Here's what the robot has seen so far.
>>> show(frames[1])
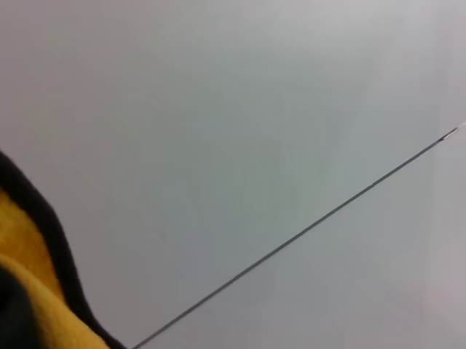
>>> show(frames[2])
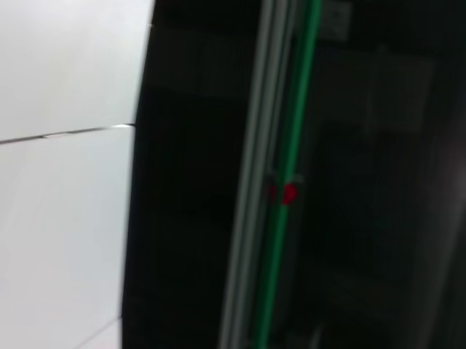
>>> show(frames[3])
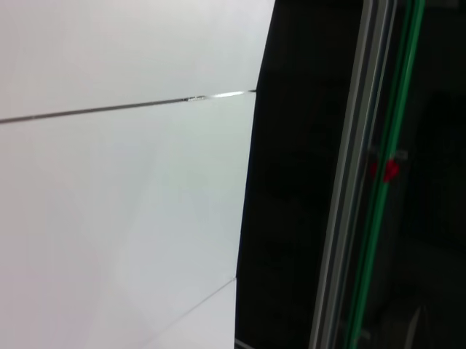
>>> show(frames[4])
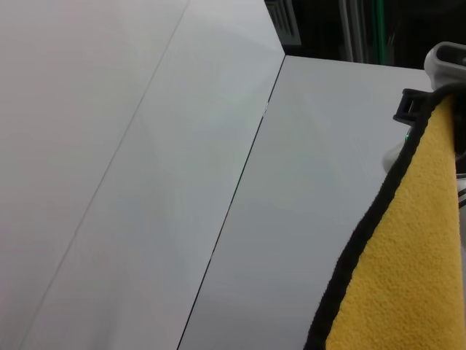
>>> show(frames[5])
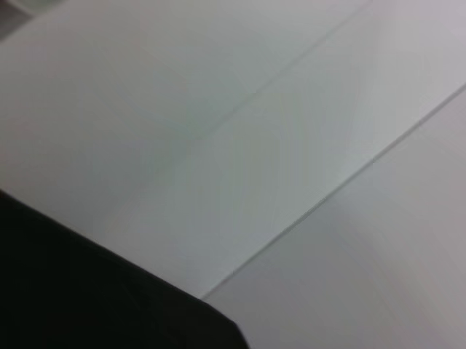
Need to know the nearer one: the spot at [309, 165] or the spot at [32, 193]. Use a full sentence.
For the spot at [309, 165] versus the spot at [32, 193], closer to the camera is the spot at [32, 193].
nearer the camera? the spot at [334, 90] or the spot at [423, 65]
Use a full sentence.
Of the spot at [334, 90] and the spot at [423, 65], nearest the camera position is the spot at [334, 90].
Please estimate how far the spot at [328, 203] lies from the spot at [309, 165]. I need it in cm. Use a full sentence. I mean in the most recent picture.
The distance separating the spot at [328, 203] and the spot at [309, 165] is roughly 14.1 cm.
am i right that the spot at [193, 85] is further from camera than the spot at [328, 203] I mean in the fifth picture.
No.
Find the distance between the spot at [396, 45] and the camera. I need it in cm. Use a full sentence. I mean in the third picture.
The depth of the spot at [396, 45] is 209.6 cm.
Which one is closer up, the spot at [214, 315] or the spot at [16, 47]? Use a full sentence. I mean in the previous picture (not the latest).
The spot at [214, 315] and the spot at [16, 47] differ in depth, and the closer of them is the spot at [16, 47].
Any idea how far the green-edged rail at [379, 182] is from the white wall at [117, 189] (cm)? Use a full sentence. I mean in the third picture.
As the crow flies, the green-edged rail at [379, 182] to the white wall at [117, 189] is 181.4 cm.
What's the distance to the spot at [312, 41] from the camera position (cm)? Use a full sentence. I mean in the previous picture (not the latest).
The spot at [312, 41] has a depth from the camera of 342.4 cm.
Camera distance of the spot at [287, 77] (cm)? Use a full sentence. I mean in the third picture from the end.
The camera is separated from the spot at [287, 77] by 239.7 cm.
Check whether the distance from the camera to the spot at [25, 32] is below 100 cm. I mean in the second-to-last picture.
Yes.
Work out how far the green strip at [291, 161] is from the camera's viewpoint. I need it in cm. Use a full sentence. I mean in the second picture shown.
The camera sees the green strip at [291, 161] at a depth of 224.5 cm.
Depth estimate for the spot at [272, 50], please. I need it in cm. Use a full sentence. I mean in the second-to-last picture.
The z-distance from the camera to the spot at [272, 50] is 113.3 cm.
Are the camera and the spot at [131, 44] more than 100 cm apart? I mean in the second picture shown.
No.
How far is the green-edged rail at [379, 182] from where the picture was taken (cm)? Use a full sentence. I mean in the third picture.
The green-edged rail at [379, 182] appears at a camera distance of 218.8 cm.
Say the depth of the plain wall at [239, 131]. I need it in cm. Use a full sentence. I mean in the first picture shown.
Looking through the camera, the plain wall at [239, 131] is about 53.0 cm away.
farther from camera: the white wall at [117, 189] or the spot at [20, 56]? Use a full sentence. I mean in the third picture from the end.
Of the white wall at [117, 189] and the spot at [20, 56], the one with the larger depth is the white wall at [117, 189].
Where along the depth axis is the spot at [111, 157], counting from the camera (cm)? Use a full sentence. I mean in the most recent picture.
The camera sees the spot at [111, 157] at a depth of 52.0 cm.
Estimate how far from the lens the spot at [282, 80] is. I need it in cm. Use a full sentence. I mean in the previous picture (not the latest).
The camera depth at the spot at [282, 80] is 115.0 cm.
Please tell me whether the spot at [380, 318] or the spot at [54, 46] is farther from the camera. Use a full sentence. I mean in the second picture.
Out of the spot at [380, 318] and the spot at [54, 46], the one further from the camera is the spot at [380, 318].
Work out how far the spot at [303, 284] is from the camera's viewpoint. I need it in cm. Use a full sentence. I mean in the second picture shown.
From where the picture was taken, the spot at [303, 284] is about 252.0 cm away.
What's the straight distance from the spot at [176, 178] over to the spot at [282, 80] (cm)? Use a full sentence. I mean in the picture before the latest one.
Measured point to point, the spot at [176, 178] and the spot at [282, 80] are 48.3 cm apart.
